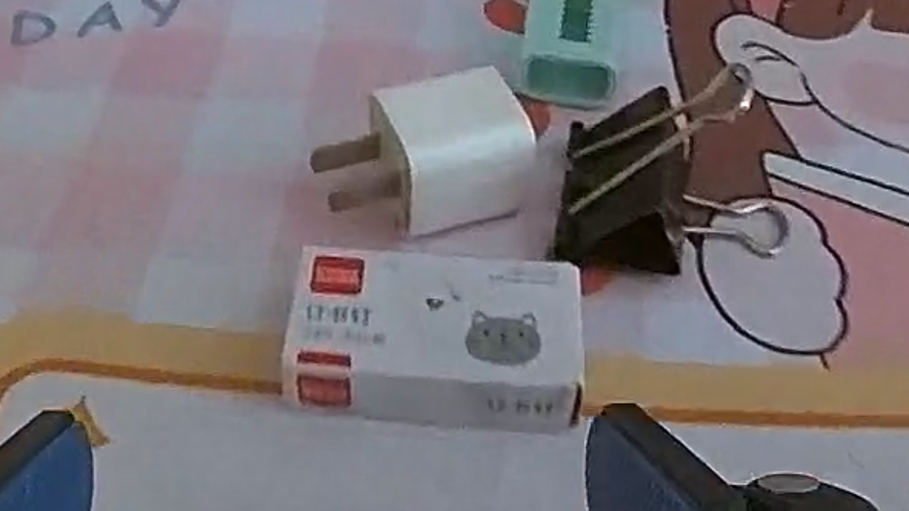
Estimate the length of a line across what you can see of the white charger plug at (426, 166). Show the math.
True span ~ 3.2 cm
Edge pixels: (407, 83), (442, 231)
Span in pixels = sqrt((442 - 407)**2 + (231 - 83)**2) = 152 px
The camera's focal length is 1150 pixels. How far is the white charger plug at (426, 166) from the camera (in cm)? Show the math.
Distance from the camera = focal length * true span / span in pixels = 1150 * 3.2 / 152 = 24.2 cm
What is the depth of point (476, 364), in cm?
20.4
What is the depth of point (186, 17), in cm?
30.5
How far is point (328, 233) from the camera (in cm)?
24.7
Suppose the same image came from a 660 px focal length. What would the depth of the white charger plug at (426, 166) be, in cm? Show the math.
Distance from the camera = focal length * true span / span in pixels = 660 * 3.2 / 152 = 13.9 cm
